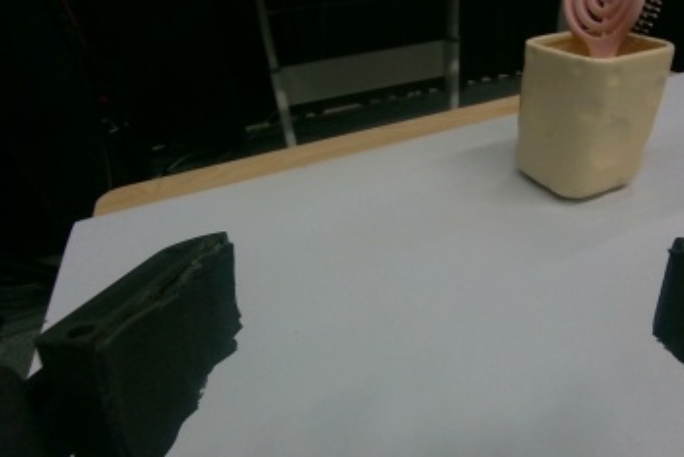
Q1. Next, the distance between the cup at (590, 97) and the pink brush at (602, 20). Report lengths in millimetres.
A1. 77

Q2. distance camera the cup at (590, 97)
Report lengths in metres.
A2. 0.283

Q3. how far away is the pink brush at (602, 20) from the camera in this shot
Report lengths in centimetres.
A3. 31.4

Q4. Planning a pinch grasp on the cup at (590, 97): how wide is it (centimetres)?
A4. 9.7

